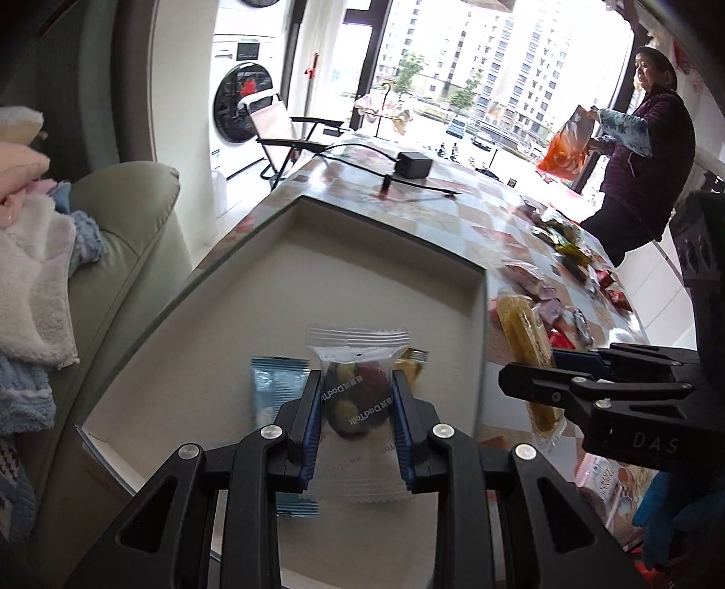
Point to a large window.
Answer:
[476,81]

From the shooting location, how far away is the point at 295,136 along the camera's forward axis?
3.686 feet

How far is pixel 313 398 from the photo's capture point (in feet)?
0.330

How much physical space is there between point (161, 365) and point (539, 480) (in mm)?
202

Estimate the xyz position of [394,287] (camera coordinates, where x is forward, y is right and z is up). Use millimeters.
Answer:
(258, 36, 21)

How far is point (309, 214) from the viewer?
278 millimetres

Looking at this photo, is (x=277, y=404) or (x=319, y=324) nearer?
(x=277, y=404)

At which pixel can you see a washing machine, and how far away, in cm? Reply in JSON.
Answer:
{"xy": [229, 94], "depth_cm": 97.4}

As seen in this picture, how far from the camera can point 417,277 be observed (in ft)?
0.895

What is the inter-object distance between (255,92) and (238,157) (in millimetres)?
404

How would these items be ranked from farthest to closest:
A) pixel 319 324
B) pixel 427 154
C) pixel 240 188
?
pixel 240 188
pixel 427 154
pixel 319 324

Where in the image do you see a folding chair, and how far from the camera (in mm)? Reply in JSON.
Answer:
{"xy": [281, 132], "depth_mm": 998}

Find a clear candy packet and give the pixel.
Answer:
(357, 389)

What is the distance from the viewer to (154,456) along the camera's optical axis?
0.119 meters

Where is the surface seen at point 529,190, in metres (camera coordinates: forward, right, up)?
(1.713, 1.341, 0.919)

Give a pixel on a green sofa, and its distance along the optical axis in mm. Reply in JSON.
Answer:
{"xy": [136, 236], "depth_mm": 390}

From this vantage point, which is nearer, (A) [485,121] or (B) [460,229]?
(B) [460,229]

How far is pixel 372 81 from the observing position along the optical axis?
1.458 m

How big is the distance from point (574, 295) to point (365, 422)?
41.7cm

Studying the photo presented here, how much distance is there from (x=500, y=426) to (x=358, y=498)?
0.146 metres

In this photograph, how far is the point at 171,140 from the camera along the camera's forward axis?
0.605 m

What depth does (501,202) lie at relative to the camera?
0.500 meters

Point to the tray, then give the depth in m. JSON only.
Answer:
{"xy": [389, 267], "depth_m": 0.273}
